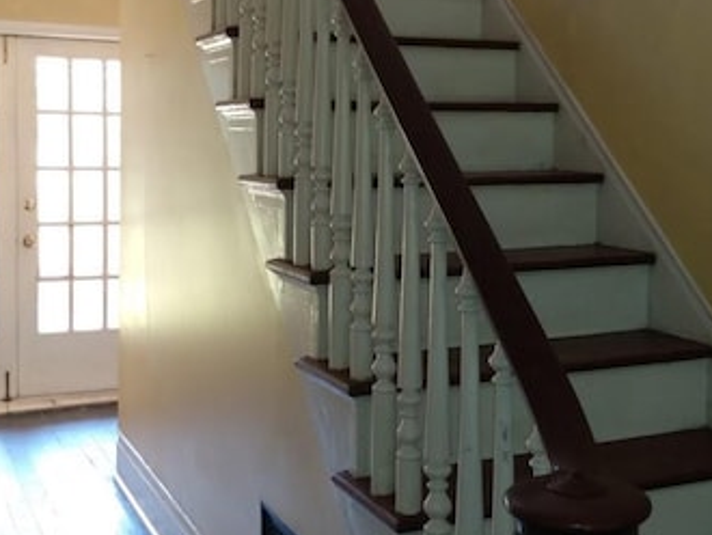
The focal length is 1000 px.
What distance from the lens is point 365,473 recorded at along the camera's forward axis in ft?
6.65

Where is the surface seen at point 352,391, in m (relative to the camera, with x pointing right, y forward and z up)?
(0.00, 1.99, -0.24)

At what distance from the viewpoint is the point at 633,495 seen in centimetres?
118

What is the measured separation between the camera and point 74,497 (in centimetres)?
420

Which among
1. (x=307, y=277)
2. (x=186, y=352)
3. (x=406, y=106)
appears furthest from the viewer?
(x=186, y=352)

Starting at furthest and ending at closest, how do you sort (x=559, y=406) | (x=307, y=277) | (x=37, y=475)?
(x=37, y=475)
(x=307, y=277)
(x=559, y=406)

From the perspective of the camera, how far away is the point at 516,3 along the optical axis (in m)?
3.07

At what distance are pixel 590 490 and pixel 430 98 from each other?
1929 millimetres

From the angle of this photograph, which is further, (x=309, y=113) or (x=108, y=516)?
(x=108, y=516)

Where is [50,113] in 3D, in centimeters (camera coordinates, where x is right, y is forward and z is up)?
(-170, 567, 87)

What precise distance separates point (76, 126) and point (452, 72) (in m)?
3.33

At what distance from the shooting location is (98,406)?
569cm

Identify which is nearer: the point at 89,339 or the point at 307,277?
the point at 307,277

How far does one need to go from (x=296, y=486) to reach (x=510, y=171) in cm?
104

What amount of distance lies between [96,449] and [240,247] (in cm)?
244

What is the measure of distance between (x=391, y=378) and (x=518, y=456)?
38 cm

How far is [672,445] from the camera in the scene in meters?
2.23

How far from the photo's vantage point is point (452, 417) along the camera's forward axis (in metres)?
1.93

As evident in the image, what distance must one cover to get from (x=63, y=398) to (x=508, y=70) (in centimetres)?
373

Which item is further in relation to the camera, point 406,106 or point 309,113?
point 309,113

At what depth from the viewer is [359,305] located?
1.99 meters

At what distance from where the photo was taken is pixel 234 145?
9.10 feet

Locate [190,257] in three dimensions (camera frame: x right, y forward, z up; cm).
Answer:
(-54, 334, 3)
